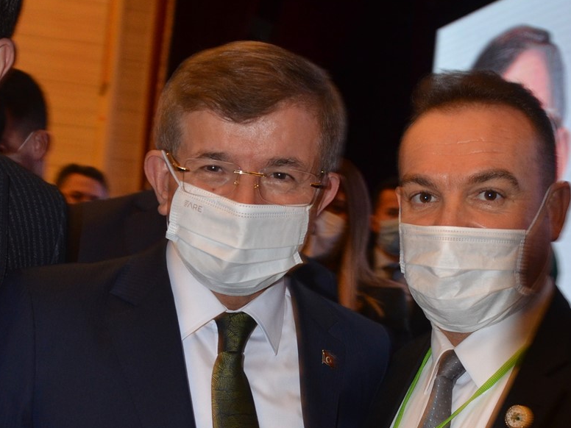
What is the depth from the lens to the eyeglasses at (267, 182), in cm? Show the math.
Edges: (166, 163), (328, 187)
True size across the line of sight ≈ 17.1 cm
Apparent size = sqrt((328 - 166)^2 + (187 - 163)^2) = 164 px
Focal length ≈ 910 px
Depth = focal length * true size / apparent size = 910 * 17.1 / 164 = 94.9 cm
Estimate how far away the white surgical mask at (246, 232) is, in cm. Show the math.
Edges: (166, 230), (299, 256)
True size across the line of sight ≈ 13.9 cm
Apparent size = sqrt((299 - 166)^2 + (256 - 230)^2) = 136 px
Depth = focal length * true size / apparent size = 910 * 13.9 / 136 = 93.0 cm
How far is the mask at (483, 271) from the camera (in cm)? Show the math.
Edges: (399, 222), (536, 221)
True size across the line of sight ≈ 13.6 cm
Apparent size = sqrt((536 - 399)^2 + (222 - 221)^2) = 137 px
Depth = focal length * true size / apparent size = 910 * 13.6 / 137 = 90.3 cm
